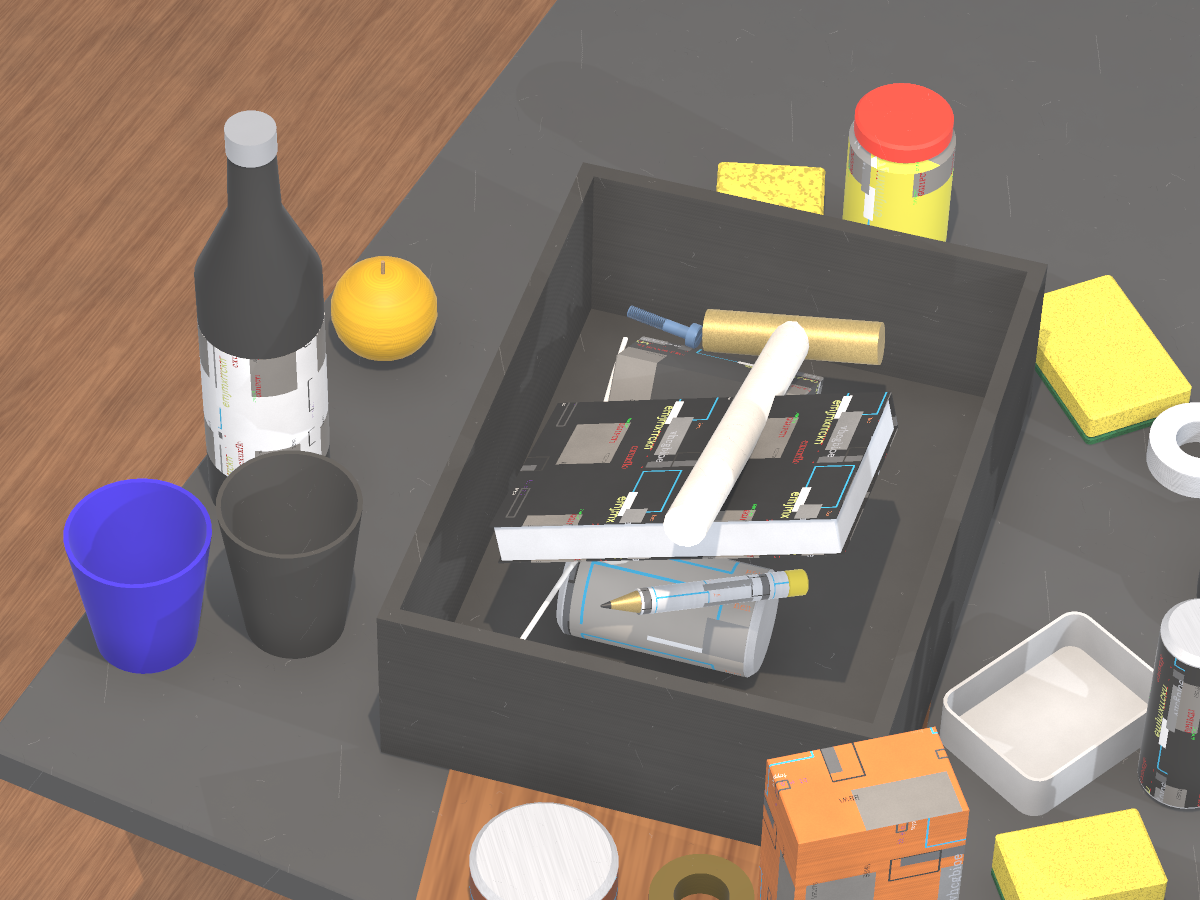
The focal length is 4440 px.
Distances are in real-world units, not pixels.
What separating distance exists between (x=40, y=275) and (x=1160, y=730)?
1.66 metres

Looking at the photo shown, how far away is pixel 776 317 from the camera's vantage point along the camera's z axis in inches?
108.04

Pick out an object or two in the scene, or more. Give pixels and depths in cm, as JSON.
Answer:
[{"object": "book", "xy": [650, 451], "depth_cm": 261.3}, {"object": "can", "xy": [669, 632], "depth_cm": 262.6}]

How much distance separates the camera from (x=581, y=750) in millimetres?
2562

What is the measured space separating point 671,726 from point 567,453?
19.9 cm

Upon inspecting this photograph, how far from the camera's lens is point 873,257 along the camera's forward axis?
2.76m

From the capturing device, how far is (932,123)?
9.245 feet

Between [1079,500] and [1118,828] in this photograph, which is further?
[1079,500]

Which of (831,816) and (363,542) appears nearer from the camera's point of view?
(831,816)

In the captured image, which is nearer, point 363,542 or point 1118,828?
point 1118,828

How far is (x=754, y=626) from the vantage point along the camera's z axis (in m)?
2.61

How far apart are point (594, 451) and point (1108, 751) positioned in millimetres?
350

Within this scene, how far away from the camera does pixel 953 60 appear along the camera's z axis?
10.006ft

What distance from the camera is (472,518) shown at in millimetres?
2669

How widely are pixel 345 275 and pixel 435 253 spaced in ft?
0.35

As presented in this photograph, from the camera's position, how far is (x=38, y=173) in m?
4.05

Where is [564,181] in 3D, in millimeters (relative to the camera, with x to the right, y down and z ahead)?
(-24, -179, 2961)

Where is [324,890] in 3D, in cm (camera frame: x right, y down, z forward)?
(-15.9, 25.4, 255.6)
